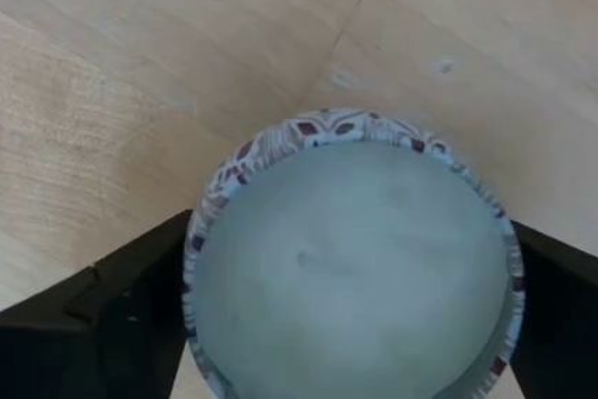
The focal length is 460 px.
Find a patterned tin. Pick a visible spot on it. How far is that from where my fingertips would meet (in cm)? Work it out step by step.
Where the fingertips would meet: pixel (332, 227), depth ≈ 10.9 cm
Patterned tin: pixel (355, 265), depth ≈ 7.9 cm
Forward = object depth - fingertip depth = 7.9 - 10.9 = -3.0 cm
Right of the fingertips ≈ 0.1 cm
Down from the fingertips ≈ 0.2 cm
Straight-line distance = √(forward² + right² + down²) = √((-3.0)² + 0.1² + 0.2²) = 3.0 cm
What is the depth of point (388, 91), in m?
0.103
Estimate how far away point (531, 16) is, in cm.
10.2
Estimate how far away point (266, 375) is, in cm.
8.2
